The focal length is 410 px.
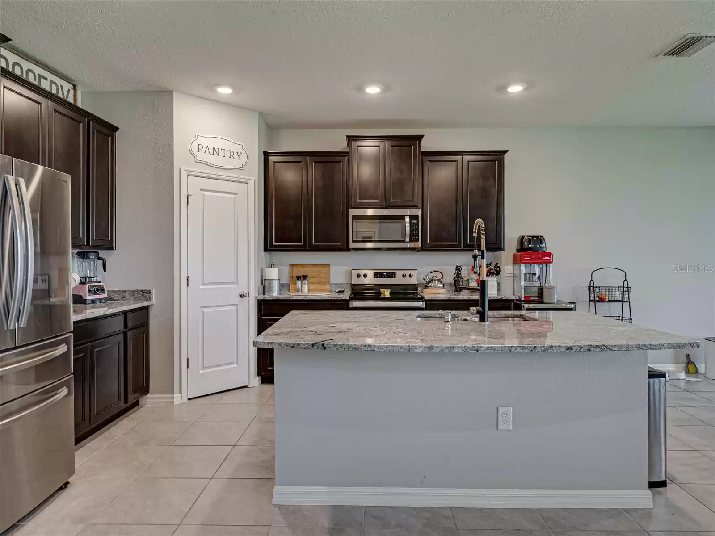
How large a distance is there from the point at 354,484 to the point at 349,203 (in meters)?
2.84

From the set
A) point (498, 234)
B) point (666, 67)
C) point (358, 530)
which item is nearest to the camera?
point (358, 530)

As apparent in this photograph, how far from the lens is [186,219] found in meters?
3.63

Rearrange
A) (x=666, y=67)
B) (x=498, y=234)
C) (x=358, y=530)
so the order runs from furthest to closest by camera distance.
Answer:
1. (x=498, y=234)
2. (x=666, y=67)
3. (x=358, y=530)

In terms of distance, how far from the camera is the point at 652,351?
4.72m

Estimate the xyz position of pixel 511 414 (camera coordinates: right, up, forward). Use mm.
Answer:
(756, -719, 2004)

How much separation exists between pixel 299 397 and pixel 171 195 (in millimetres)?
2419

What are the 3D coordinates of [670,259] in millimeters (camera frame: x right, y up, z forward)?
(3526, 98, 4609)

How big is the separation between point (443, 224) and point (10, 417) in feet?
12.1

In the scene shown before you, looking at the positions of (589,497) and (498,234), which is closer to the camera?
(589,497)

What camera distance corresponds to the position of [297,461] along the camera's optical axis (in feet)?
6.68

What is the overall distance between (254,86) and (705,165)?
4.92 m

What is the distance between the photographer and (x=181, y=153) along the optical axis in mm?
3615

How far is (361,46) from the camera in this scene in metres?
2.78

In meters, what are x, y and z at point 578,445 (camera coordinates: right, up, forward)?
(1.08, -0.87, 2.00)

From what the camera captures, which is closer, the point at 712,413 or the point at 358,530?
the point at 358,530

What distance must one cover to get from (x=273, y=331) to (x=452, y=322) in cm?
104

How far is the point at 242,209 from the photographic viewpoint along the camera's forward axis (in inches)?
157

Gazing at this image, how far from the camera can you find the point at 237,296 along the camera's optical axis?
3.96 metres

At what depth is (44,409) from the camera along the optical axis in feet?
6.66

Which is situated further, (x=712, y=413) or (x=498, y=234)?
(x=498, y=234)

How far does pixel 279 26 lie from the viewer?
256 cm

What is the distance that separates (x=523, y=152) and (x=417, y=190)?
141 centimetres
